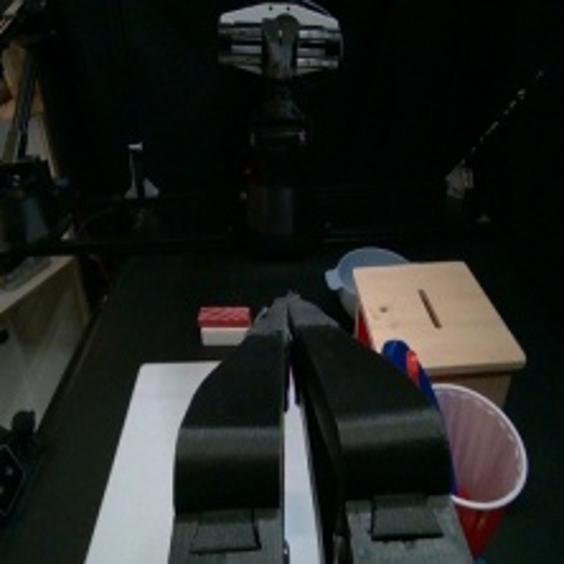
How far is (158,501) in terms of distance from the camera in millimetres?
419

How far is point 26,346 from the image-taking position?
1.06 m

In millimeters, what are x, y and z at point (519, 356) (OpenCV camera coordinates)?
(246, 58, 417)

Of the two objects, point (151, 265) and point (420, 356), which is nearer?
point (420, 356)

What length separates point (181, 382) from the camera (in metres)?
0.54

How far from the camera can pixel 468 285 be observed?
51.1 cm

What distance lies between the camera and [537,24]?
716 millimetres

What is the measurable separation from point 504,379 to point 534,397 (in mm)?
143

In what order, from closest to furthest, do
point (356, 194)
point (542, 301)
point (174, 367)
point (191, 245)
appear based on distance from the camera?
1. point (174, 367)
2. point (542, 301)
3. point (191, 245)
4. point (356, 194)

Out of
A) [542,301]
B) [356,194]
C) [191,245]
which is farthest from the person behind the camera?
[356,194]

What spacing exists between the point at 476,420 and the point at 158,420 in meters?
0.36

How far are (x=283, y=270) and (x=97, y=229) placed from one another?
0.49 m

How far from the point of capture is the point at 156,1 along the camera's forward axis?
83.1 centimetres

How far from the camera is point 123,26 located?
0.84m

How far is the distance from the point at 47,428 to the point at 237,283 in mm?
334

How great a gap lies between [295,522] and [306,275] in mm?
370

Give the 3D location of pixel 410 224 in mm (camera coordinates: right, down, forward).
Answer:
(269, -90, 842)

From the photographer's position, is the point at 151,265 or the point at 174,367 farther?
the point at 151,265

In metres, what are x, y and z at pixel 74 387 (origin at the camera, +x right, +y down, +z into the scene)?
(-0.283, 0.108, 0.532)

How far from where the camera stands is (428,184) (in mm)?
994

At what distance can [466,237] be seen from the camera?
82.4cm

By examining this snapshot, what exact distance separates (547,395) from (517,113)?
0.45 meters
